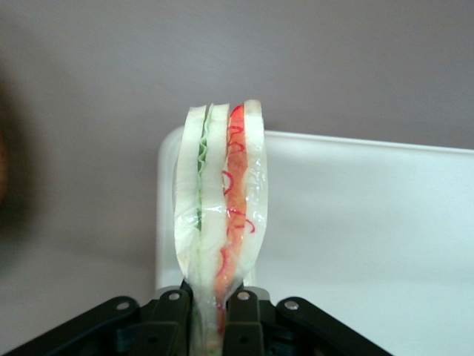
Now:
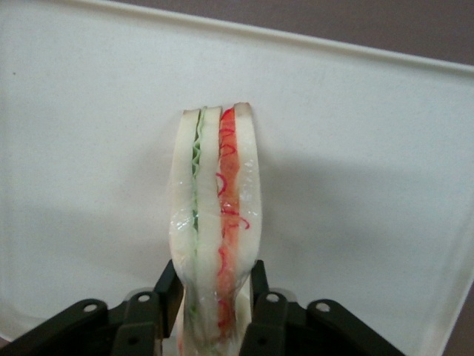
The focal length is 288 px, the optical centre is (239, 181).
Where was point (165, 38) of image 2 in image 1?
[301, 147]
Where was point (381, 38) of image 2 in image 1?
[453, 135]
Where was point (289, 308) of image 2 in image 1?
on the gripper
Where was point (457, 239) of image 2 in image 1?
out of view
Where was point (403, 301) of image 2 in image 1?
out of view
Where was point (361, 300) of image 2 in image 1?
[443, 321]
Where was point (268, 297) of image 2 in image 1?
on the gripper
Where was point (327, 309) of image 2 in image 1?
on the gripper
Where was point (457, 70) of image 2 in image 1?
out of view
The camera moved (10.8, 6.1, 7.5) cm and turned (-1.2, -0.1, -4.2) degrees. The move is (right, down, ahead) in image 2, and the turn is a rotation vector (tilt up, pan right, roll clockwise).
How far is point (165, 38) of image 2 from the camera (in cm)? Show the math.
Match in image 1: (301, 147)
Lens distortion: small
Without the rotation = (301, 147) rotated by (1.2, 0.1, 4.2) degrees = (304, 146)
Parallax in x = 304 − 165 = 139 px
Pixels from centre = 304 − 239 = 65 px
Depth = (focal length × move right − pixels from centre × move ahead) / parallax = (288 × 10.8 − 65 × 7.5) / 139 = (3110.4 − 487.5) / 139 = 2622.9 / 139 = 18.9 cm
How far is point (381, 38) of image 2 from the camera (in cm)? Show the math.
Match in image 1: (453, 135)
Lens distortion: small
Without the rotation = (453, 135) rotated by (1.2, 0.1, 4.2) degrees = (457, 145)
Parallax in y = 145 − 38 = 107 px
Pixels from centre = 145 − 181 = -36 px
Depth = (focal length × move down − pixels from centre × move ahead) / parallax = (288 × 6.1 − (-36) × 7.5) / 107 = (1756.8 − (-270)) / 107 = 2026.8 / 107 = 18.9 cm
